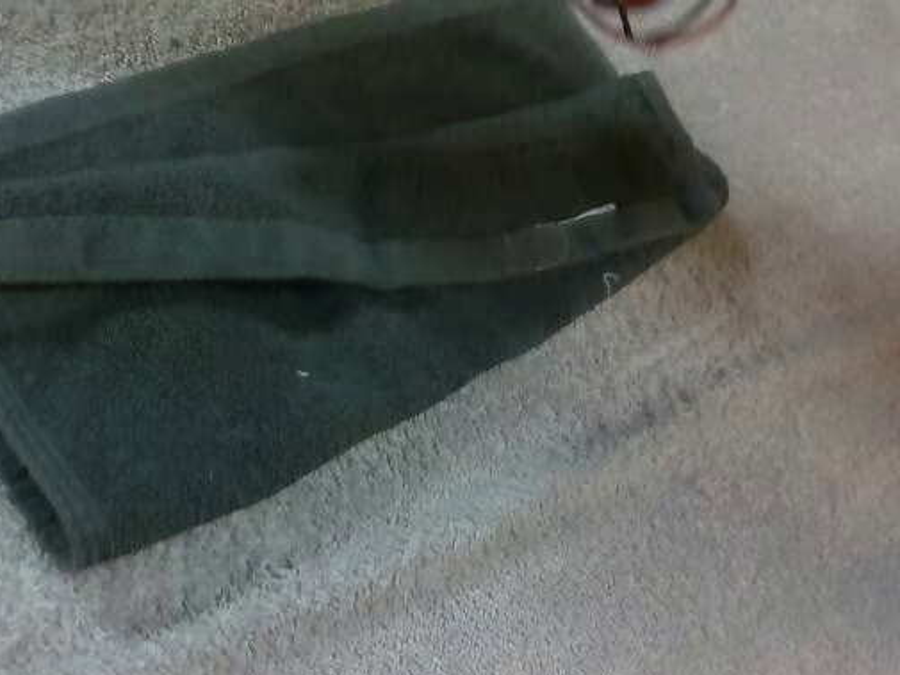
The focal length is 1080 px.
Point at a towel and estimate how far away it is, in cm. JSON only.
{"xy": [189, 276], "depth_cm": 30.9}
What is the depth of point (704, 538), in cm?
37.0
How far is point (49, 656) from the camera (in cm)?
26.5
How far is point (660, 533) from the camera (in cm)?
36.2
